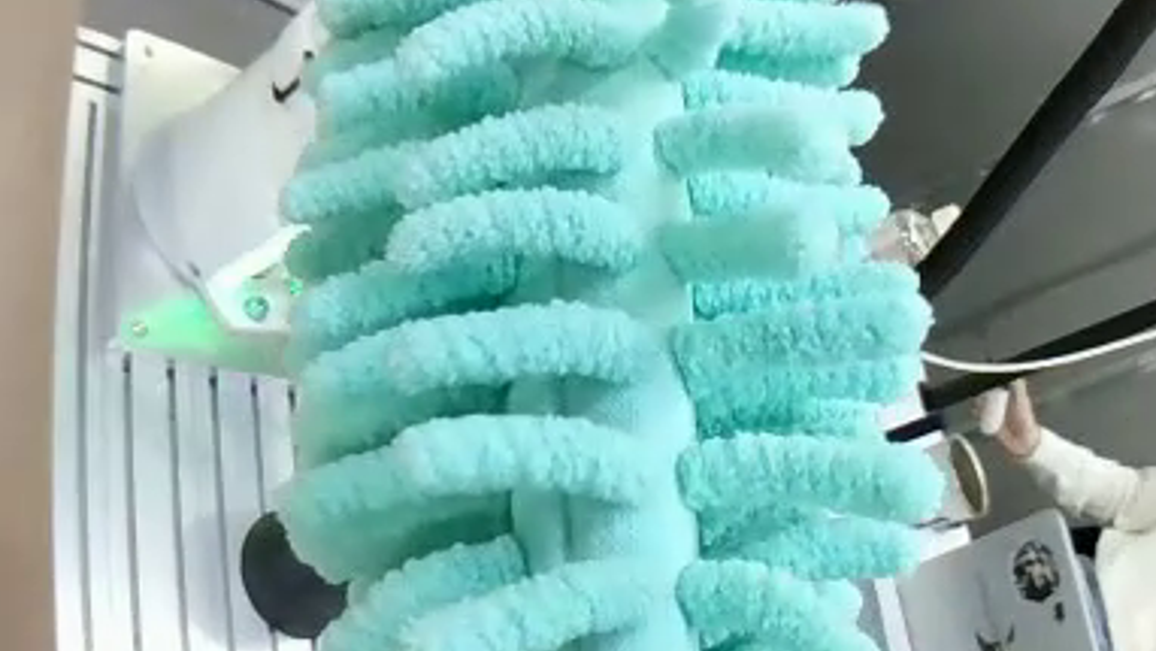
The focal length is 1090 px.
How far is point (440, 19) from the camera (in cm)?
11.0
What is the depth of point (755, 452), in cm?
11.4
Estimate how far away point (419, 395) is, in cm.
11.0
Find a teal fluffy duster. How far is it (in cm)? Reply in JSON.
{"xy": [600, 328], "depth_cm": 10.7}
